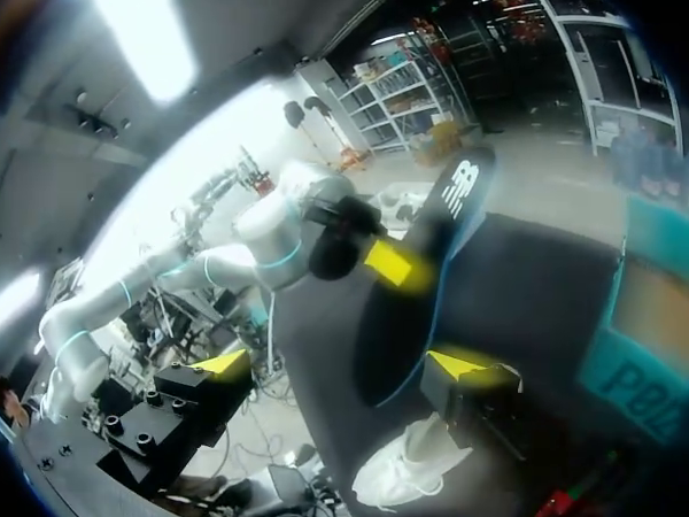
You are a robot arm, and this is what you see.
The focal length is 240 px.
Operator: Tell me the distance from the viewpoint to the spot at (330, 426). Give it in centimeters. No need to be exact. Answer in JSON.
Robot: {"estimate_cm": 39}
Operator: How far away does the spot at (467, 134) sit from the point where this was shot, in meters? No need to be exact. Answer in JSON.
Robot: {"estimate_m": 2.69}
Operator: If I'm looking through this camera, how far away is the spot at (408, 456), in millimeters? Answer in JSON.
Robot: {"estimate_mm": 189}
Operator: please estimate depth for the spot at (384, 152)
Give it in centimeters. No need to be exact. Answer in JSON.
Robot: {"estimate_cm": 478}
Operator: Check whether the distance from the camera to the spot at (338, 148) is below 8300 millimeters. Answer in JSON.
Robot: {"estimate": true}
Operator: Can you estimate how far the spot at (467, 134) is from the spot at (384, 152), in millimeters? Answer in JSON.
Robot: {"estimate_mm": 2319}
